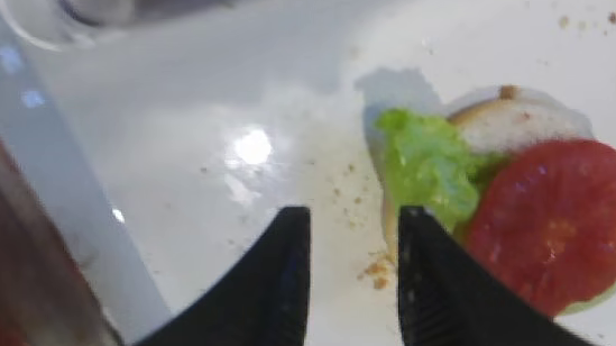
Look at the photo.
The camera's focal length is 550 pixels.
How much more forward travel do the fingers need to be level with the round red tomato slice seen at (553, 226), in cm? ~6.0 cm
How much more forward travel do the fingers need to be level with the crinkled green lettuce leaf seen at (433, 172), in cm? ~4.9 cm
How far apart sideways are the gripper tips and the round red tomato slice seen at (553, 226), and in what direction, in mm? Right by 69 mm
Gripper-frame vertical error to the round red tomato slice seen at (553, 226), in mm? Down by 33 mm
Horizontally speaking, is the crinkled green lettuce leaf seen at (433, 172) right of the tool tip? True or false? True
